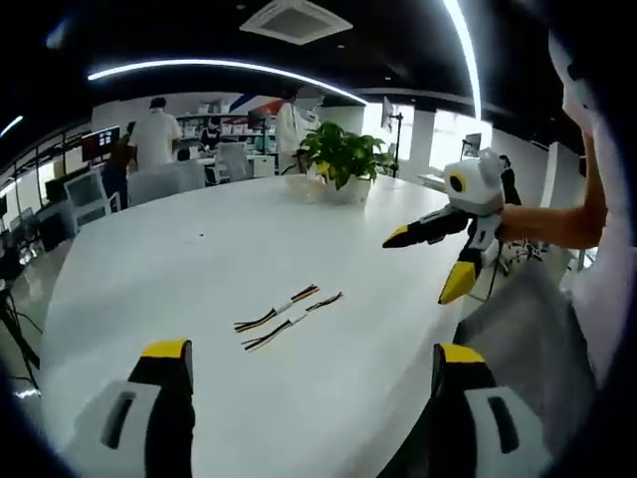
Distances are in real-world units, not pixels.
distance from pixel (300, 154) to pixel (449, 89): 4.3 meters
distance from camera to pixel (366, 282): 0.4 meters
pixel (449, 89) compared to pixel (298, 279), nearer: Pixel (298, 279)
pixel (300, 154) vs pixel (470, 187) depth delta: 1.3 meters
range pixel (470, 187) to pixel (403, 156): 5.7 meters
